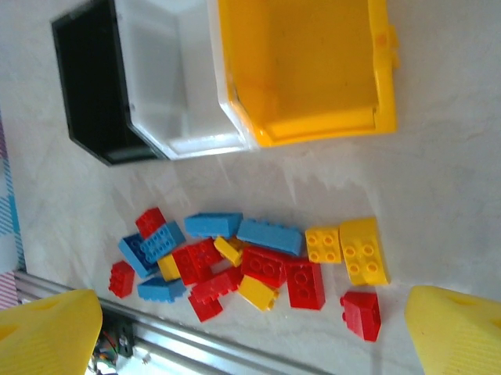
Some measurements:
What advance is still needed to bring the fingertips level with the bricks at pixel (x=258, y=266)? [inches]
7.6 inches

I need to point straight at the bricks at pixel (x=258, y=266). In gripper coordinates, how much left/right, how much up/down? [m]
right: 0.010 meters and down: 0.149 meters

